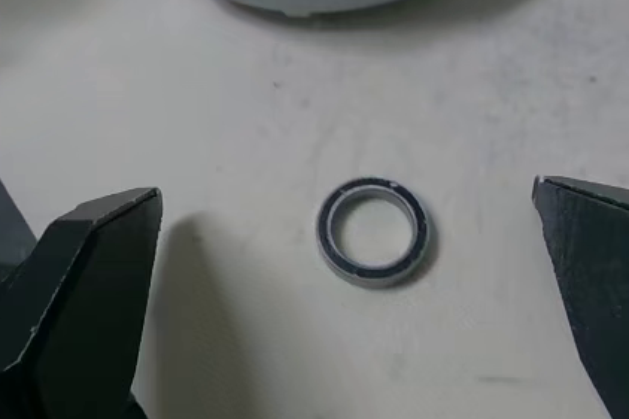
The round silvery metal assembly at (368, 276) has a width of 0.021 m.
The round silvery metal assembly at (368, 276) lies at roughly 0.103 m from the camera.
